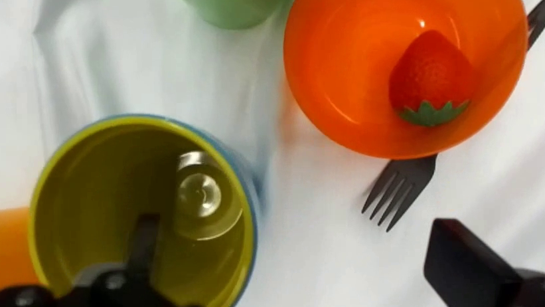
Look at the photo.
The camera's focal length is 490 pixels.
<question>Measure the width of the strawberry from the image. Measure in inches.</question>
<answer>Roughly 1.7 inches.</answer>
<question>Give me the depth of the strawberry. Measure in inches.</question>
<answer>Roughly 10.0 inches.</answer>
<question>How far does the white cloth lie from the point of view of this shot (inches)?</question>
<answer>Roughly 12.3 inches.</answer>
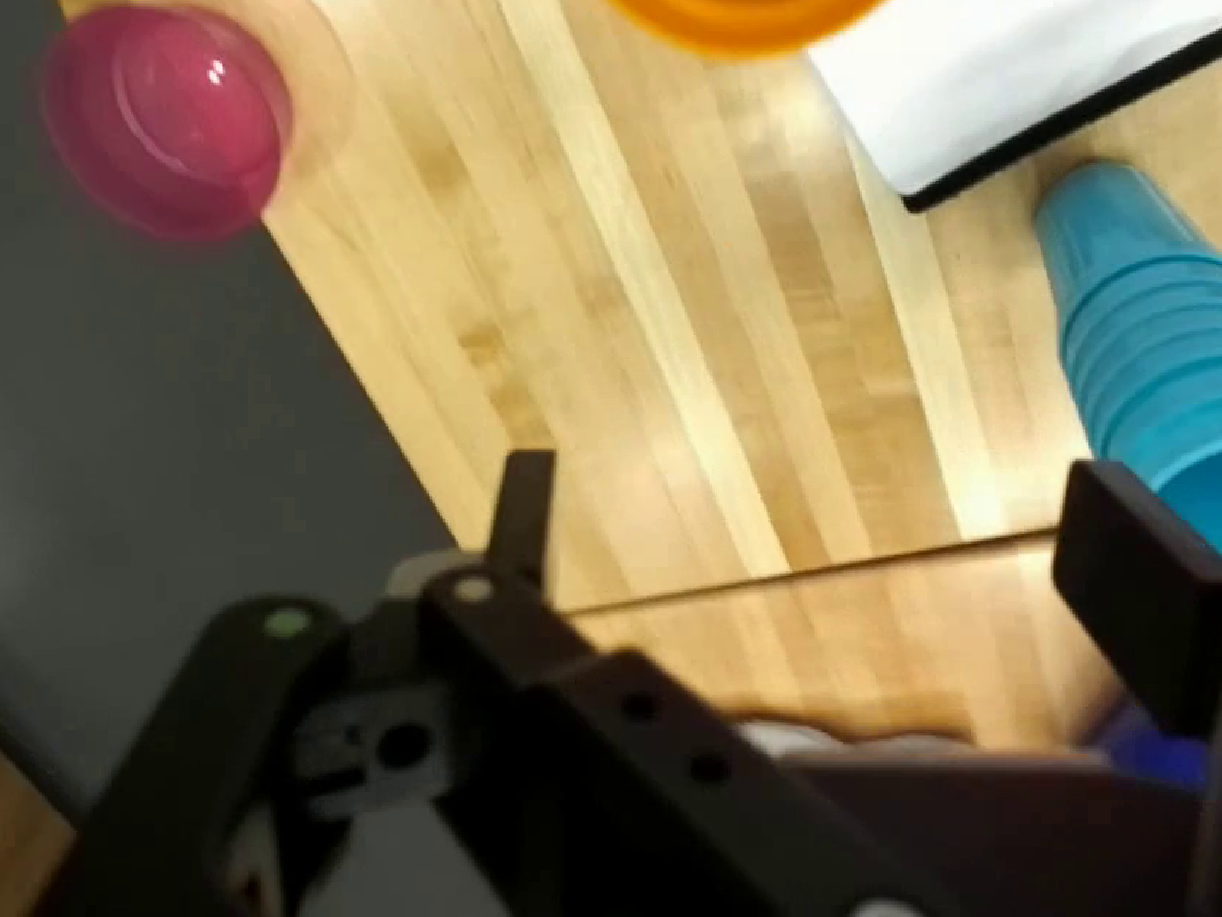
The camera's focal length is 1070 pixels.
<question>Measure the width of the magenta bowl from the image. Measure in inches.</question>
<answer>Roughly 4.5 inches.</answer>
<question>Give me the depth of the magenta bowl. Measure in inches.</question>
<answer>Roughly 21.4 inches.</answer>
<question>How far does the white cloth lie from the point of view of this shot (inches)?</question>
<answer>Roughly 18.2 inches.</answer>
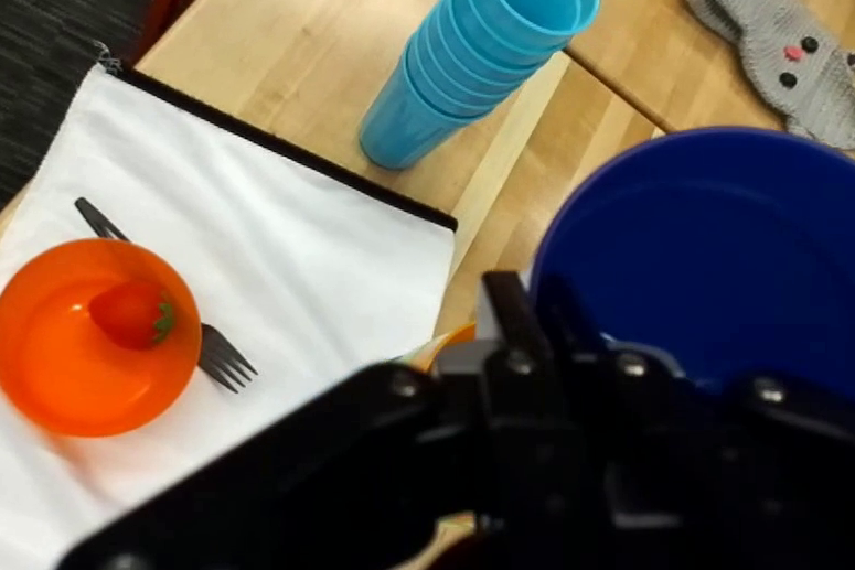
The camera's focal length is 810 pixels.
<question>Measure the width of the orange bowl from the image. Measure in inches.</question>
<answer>Roughly 4.7 inches.</answer>
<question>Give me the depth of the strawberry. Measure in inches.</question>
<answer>Roughly 19.5 inches.</answer>
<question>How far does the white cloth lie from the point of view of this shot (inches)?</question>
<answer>Roughly 23.6 inches.</answer>
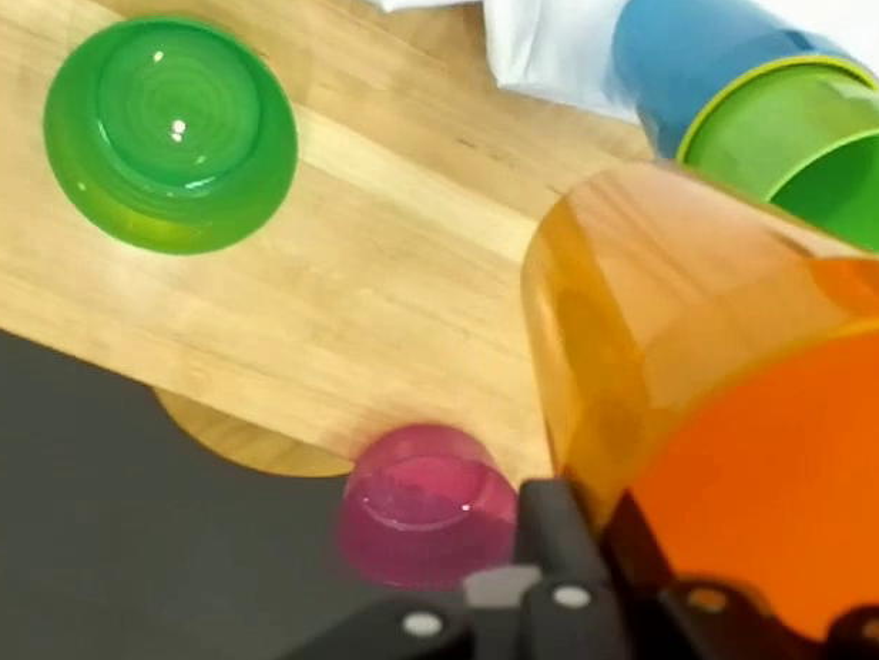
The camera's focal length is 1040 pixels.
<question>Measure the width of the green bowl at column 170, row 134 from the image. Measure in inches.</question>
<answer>Roughly 4.7 inches.</answer>
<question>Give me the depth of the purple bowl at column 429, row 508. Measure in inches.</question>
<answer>Roughly 27.6 inches.</answer>
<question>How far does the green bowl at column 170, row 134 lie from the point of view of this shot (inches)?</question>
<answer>Roughly 21.0 inches.</answer>
